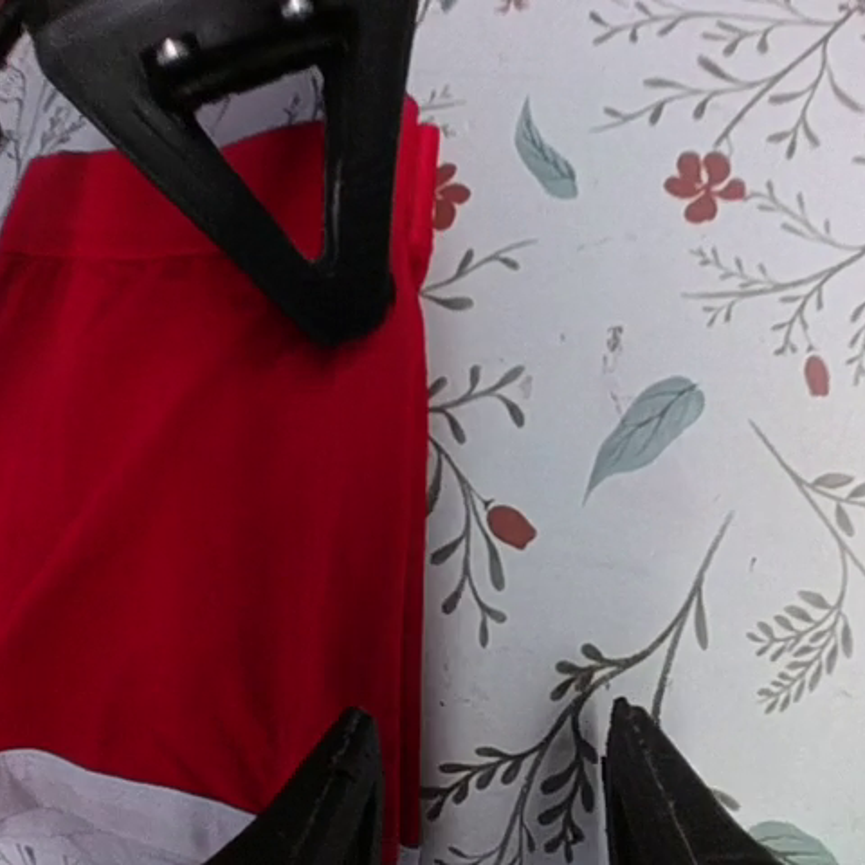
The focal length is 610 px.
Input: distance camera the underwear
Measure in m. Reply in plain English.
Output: The camera is separated from the underwear by 0.132m.
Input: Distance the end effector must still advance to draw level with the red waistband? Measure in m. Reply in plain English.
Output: To be level with the red waistband, the gripper must still advance 0.100m.
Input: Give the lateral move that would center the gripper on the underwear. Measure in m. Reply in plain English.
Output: The arm's lateral step to align the jaws with the underwear is 0.075m left.
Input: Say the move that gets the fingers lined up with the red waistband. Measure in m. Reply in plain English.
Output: To aim the arm at the red waistband, jog it 0.123m left and 0.082m up.
